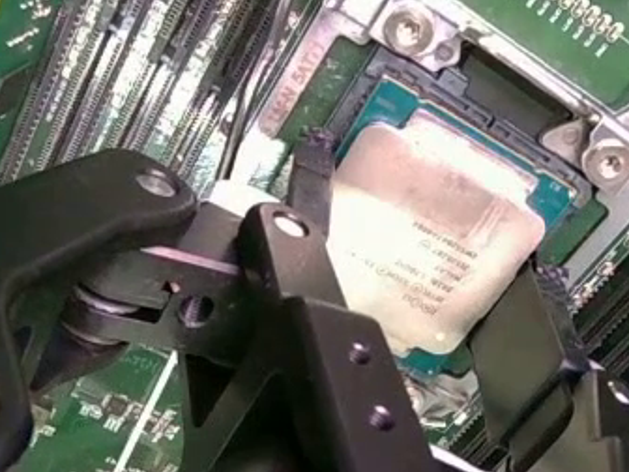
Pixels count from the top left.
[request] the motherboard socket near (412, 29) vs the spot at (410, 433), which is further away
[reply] motherboard socket near (412, 29)
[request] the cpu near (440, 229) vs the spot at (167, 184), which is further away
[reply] cpu near (440, 229)
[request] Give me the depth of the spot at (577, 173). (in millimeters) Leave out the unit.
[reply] 145
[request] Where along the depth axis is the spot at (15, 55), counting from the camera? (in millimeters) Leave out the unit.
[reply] 125
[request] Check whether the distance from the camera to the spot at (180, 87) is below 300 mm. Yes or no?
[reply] yes
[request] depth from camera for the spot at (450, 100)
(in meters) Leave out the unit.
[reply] 0.14
